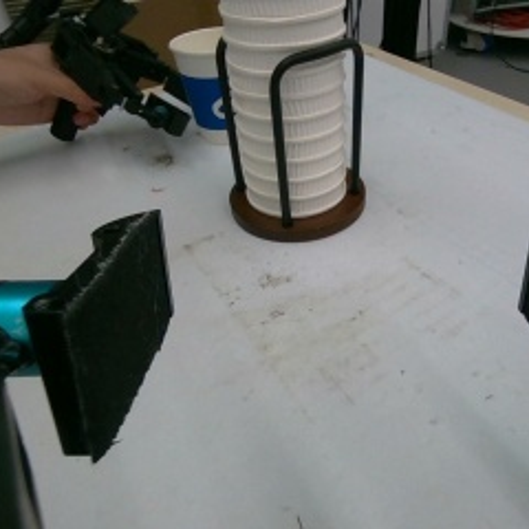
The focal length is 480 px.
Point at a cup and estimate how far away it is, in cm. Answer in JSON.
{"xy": [192, 47], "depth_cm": 42.7}
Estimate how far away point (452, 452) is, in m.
0.219
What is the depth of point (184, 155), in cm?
46.1
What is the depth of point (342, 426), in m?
0.232
